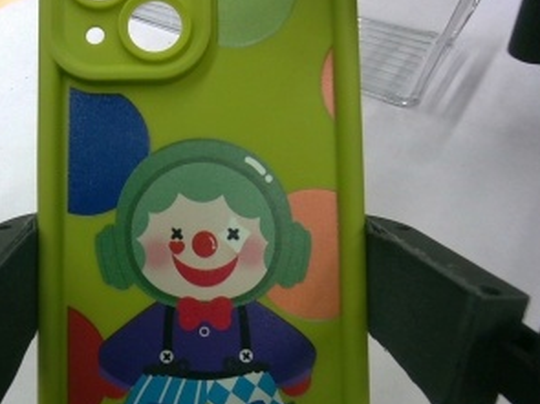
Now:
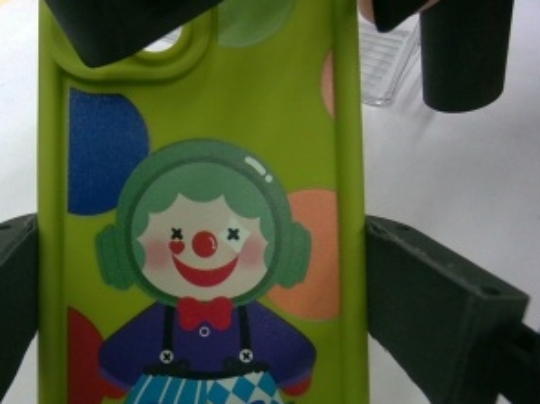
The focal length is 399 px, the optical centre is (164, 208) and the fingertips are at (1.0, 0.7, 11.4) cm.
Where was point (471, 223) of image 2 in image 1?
[500, 226]
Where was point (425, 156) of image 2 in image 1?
[453, 158]
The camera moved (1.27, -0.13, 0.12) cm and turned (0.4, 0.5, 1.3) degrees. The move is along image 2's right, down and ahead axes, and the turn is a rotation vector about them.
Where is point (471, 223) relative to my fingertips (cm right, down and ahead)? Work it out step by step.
Match in image 1: (500, 226)
Lens distortion: small
Without the rotation = (500, 226) rotated by (-0.4, -0.5, -1.3) degrees = (495, 221)
Parallax in x = 495 - 471 = 24 px
Pixels from centre = 495 - 164 = 331 px
Depth = (focal length * move right - pixels from centre * move ahead) / parallax = (399 * 1.27 - 331 * 0.12) / 24 = (506.73 - 39.72) / 24 = 467.01 / 24 = 19.5 cm
Right of the camera ~ 15.2 cm
Down from the camera ~ 0.7 cm
From the fingertips = (right, down, depth) - fingertips = (15.2, 0.7, 19.5) - (1.0, 0.7, 11.4) = (14.2, 0.0, 8.1) cm
If I closed now, would that point be between the fingertips? no
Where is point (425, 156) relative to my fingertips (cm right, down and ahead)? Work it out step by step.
Match in image 1: (453, 158)
Lens distortion: small
Without the rotation = (453, 158) rotated by (-0.4, -0.5, -1.3) degrees = (446, 155)
Parallax in x = 446 - 425 = 21 px
Pixels from centre = 446 - 164 = 282 px
Depth = (focal length * move right - pixels from centre * move ahead) / parallax = (399 * 1.27 - 282 * 0.12) / 21 = (506.73 - 33.84) / 21 = 472.89 / 21 = 22.5 cm
Right of the camera ~ 14.9 cm
Down from the camera ~ -3.0 cm
From the fingertips = (right, down, depth) - fingertips = (14.9, -3.0, 22.5) - (1.0, 0.7, 11.4) = (13.9, -3.7, 11.1) cm
If I closed now, would that point be between the fingertips? no
